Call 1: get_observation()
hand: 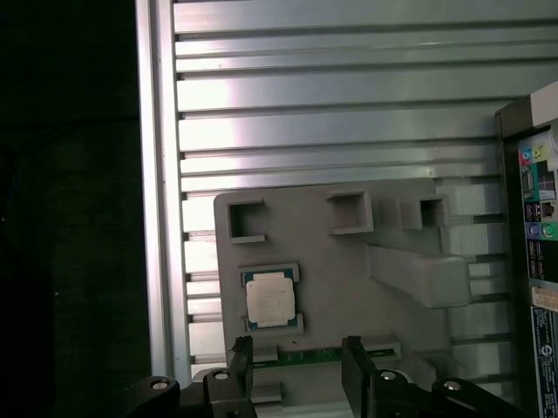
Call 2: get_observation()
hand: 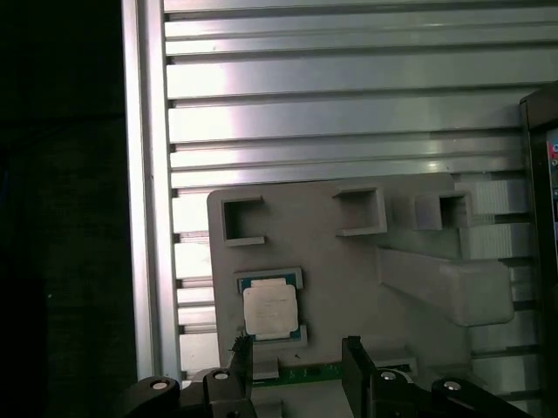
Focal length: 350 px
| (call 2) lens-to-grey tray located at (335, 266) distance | 0.30 metres |
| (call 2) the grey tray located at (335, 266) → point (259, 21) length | 0.23 metres |
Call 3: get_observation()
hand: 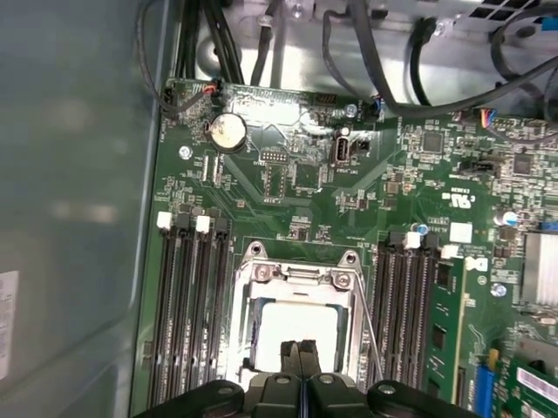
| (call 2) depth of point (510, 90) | 0.31 metres |
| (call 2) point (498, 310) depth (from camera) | 0.16 metres |
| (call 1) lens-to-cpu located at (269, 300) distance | 0.31 metres |
